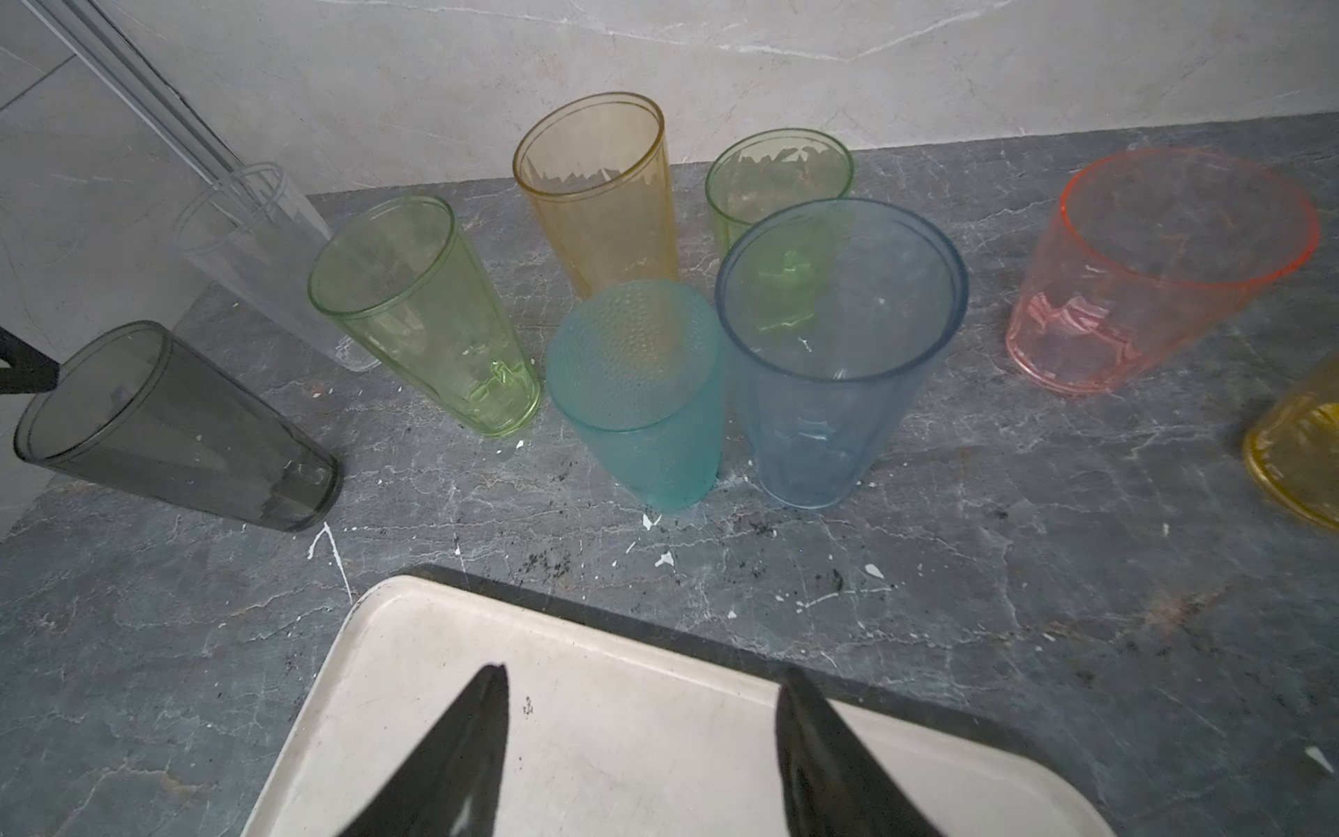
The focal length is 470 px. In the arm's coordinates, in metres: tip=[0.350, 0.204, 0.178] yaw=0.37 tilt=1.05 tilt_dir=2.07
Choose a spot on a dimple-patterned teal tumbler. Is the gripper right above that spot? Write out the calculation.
Dimple-patterned teal tumbler: at (621, 333)
Going straight down, the gripper lands at: (709, 717)
Offset right in the picture ~ -0.018 m
Offset up in the picture ~ 0.138 m
Picture right, in the arm's axes = (cos(yaw), sin(yaw)) = (cos(0.37), sin(0.37)) = (0.932, 0.362)
Picture up, in the arm's axes = (-sin(yaw), cos(yaw)) = (-0.362, 0.932)
Move = offset right * picture right + offset up * picture up = -0.018 * (0.932, 0.362) + 0.138 * (-0.362, 0.932) = (-0.067, 0.122) m
Goal = tip + move = (0.350, 0.204) + (-0.067, 0.122) = (0.283, 0.326) m
Length of the move = sqrt((-0.067)**2 + 0.122**2) = 0.139 m
Lined up (within 0.02 m)? 0.139 >= 0.02, so no
